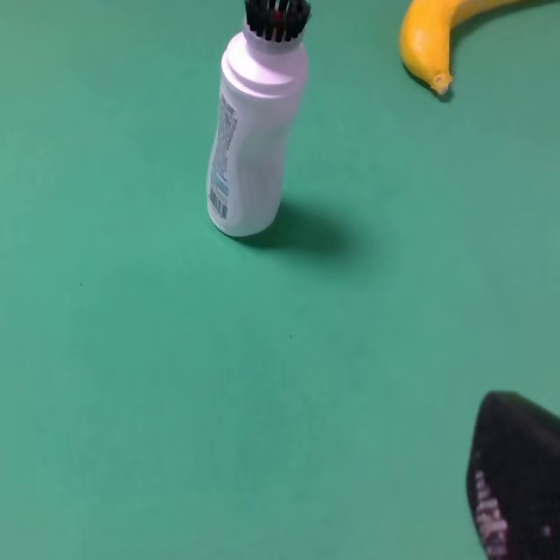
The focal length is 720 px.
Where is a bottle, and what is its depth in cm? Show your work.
Location: (265, 62)
Endpoints: (219, 107), (295, 116)
Size in pixels = √((295 - 219)² + (116 - 107)²) = 77 px
Real size ≈ 3.7 cm
Depth = focal length · real size / size in pixels = 720 · 3.7 / 77 = 34.6 cm
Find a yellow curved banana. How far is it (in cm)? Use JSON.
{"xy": [436, 11], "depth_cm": 50.0}
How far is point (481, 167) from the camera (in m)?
0.461
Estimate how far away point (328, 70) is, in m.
0.506
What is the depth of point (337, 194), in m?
0.448
